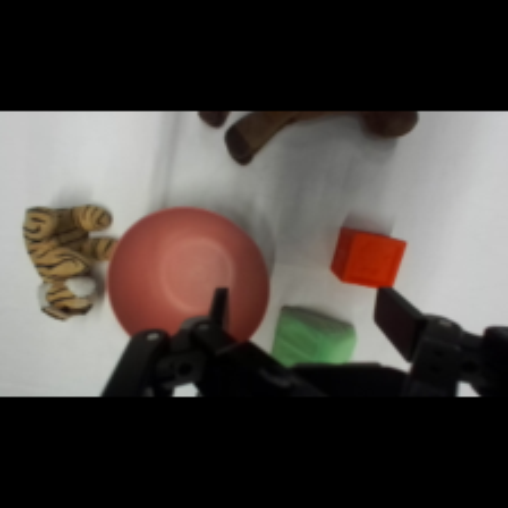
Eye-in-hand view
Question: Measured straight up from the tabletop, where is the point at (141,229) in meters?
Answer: 0.053

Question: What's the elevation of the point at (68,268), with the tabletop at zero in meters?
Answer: 0.063

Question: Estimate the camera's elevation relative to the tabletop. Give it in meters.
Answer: 0.343

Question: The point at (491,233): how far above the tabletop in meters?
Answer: 0.000

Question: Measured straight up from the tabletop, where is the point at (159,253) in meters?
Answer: 0.018

